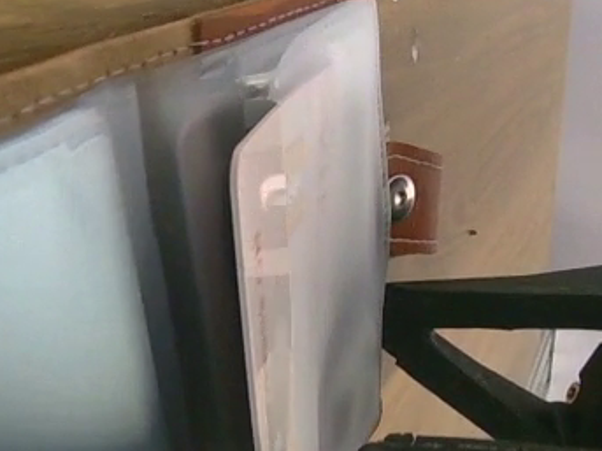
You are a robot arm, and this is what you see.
**Question:** Let me know the depth of the surface at 260,420.
A) 192 mm
B) 97 mm
**Answer:** B

**Question:** For the surface at 539,227 and the card holder at 271,20, how much farther from the camera is the first?
A) 1209 mm
B) 789 mm
C) 335 mm
D) 514 mm
**Answer:** C

**Question:** depth of the surface at 185,274
A) 94 mm
B) 196 mm
**Answer:** A

**Question:** What's the z-distance of the surface at 550,78 from the camera?
A) 195 mm
B) 404 mm
C) 838 mm
D) 94 mm
**Answer:** B

**Question:** which is nearer, the surface at 85,237 or the surface at 206,292
A) the surface at 206,292
B) the surface at 85,237
**Answer:** B

**Question:** How far into the scene is the surface at 174,367, counting from the camera?
A) 94 mm
B) 165 mm
C) 53 mm
D) 289 mm
**Answer:** A

